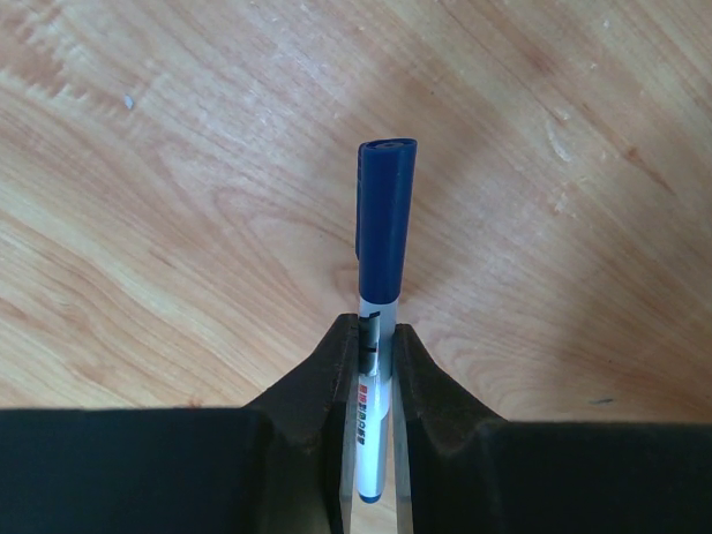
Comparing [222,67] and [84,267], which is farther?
[84,267]

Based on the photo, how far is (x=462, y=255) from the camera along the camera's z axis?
5.99 inches

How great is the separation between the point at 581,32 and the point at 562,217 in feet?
0.163

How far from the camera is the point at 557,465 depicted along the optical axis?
0.032 meters

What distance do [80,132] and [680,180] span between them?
0.172 m

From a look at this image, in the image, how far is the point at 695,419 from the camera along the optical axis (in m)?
0.175

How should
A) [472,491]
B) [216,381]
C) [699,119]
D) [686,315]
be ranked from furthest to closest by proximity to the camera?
[216,381] → [686,315] → [699,119] → [472,491]

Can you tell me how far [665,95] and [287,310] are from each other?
12.6 cm

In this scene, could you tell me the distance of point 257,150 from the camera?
143 mm

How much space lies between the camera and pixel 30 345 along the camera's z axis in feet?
0.585

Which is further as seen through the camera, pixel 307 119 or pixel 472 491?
pixel 307 119

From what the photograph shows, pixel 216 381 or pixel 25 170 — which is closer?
pixel 25 170

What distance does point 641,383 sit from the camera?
169mm

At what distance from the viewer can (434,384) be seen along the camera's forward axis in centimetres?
9.3

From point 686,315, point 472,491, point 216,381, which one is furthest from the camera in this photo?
point 216,381

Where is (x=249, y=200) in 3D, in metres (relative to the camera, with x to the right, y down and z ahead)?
(-0.031, -0.020, 0.149)

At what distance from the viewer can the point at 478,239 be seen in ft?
0.491

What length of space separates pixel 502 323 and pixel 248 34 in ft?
0.374

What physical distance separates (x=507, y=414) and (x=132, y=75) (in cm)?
16.2

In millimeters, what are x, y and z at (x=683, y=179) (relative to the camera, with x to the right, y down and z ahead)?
(94, -25, 137)

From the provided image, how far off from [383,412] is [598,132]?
0.103 meters

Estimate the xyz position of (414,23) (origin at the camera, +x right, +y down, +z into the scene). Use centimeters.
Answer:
(1.5, -6.2, 12.5)

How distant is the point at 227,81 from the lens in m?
0.135
